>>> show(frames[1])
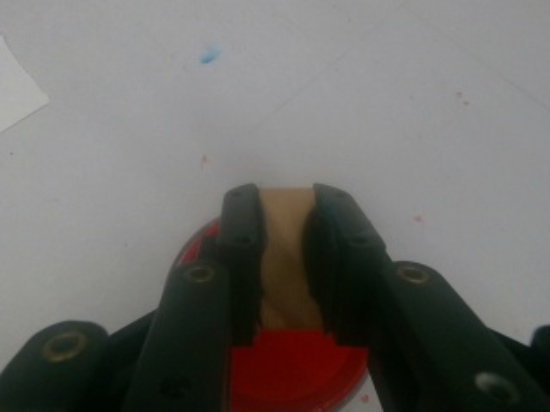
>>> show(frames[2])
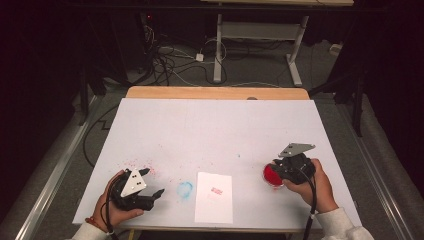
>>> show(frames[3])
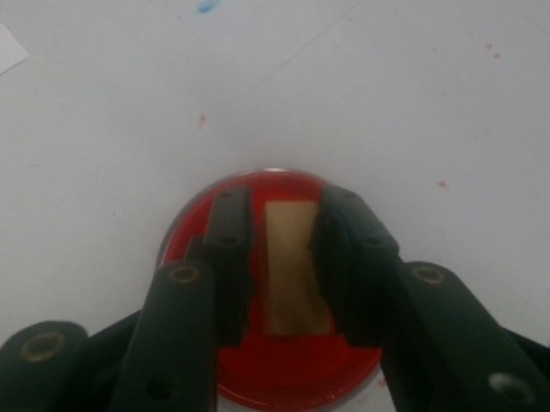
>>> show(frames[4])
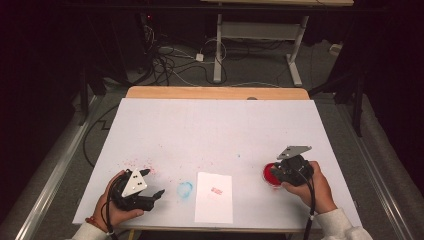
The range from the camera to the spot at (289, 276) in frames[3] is 3.7 inches.
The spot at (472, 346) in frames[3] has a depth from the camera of 2.2 inches.
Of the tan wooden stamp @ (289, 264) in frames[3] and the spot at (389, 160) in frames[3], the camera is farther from the spot at (389, 160) in frames[3].
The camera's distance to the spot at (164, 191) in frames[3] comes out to 5.4 inches.
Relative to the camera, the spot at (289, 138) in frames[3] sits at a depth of 6.0 inches.
